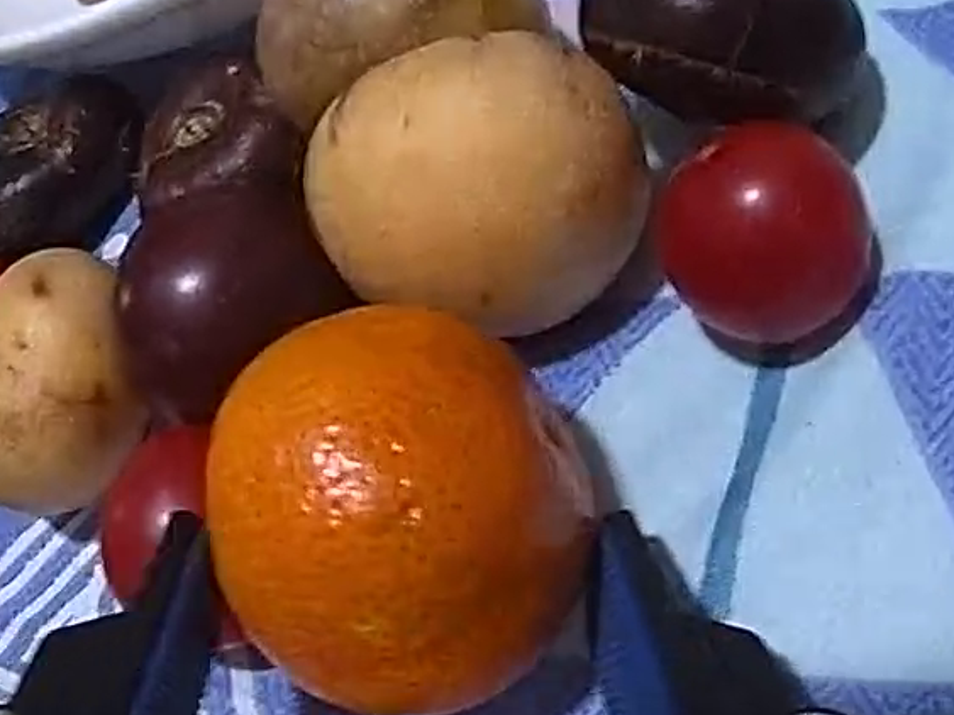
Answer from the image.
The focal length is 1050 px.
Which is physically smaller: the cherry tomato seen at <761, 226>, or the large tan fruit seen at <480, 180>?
the cherry tomato
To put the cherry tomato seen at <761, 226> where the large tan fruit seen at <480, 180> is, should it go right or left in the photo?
left
